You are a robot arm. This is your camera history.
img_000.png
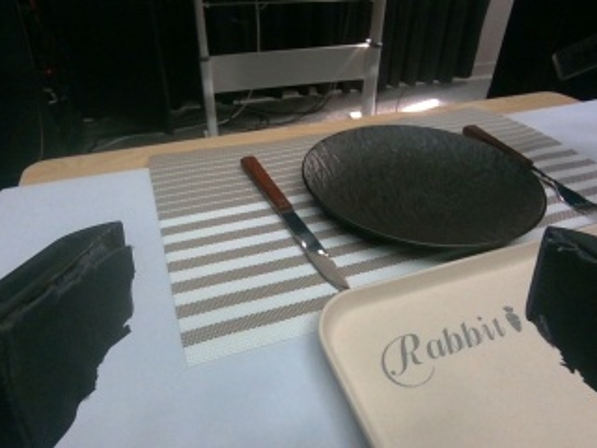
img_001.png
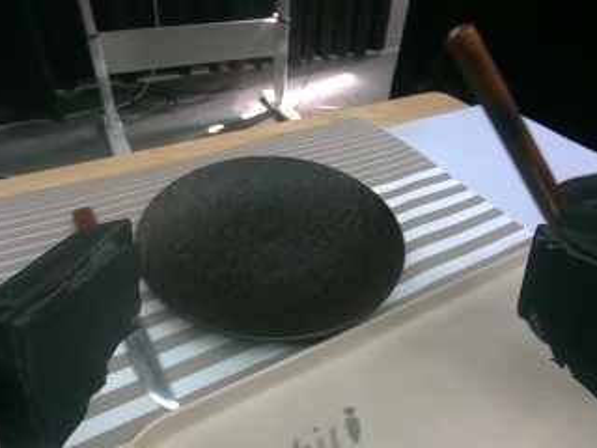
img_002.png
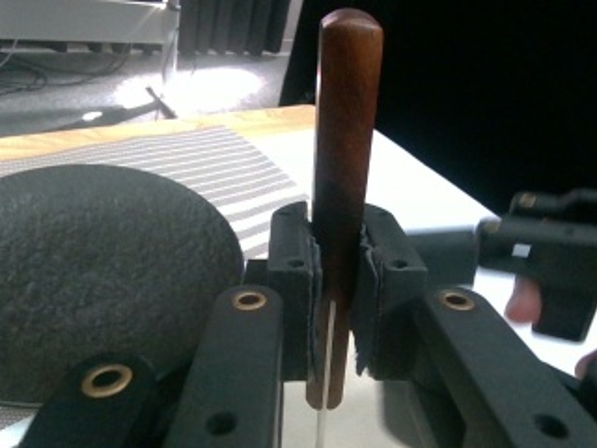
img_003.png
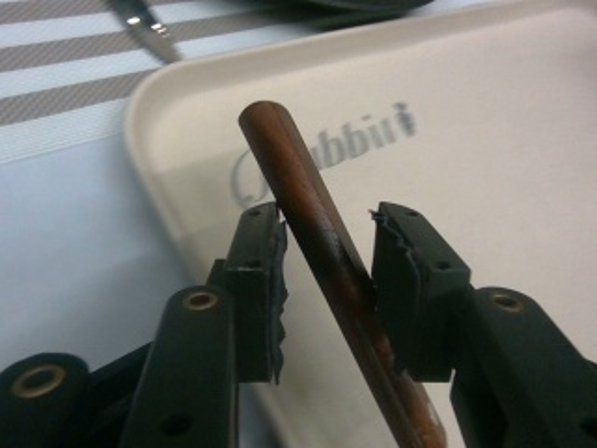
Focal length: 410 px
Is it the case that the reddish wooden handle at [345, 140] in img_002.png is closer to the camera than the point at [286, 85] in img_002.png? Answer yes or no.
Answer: Yes
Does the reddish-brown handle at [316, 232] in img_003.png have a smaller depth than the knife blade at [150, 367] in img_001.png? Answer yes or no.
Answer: Yes
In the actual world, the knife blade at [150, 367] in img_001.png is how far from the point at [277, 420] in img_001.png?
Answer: Roughly 8.5 cm
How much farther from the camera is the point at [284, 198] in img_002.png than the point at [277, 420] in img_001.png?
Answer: 18.7 cm
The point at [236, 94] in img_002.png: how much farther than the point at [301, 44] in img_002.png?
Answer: Roughly 63.2 cm
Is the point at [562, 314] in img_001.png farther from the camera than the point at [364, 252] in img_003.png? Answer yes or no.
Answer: No
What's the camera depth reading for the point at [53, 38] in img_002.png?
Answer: Roughly 142.9 cm
